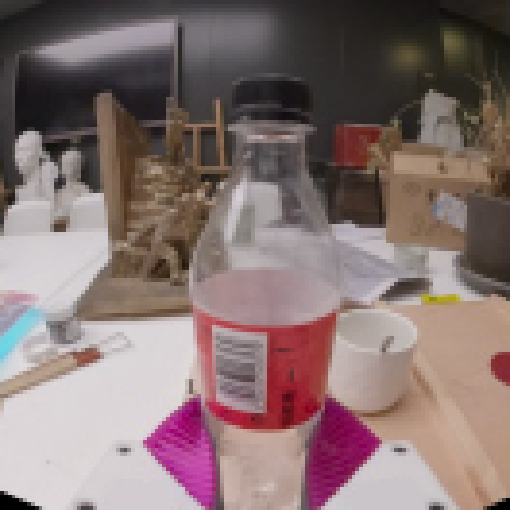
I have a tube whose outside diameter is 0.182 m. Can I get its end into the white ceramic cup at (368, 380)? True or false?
False
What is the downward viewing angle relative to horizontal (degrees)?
Roughly 18 degrees
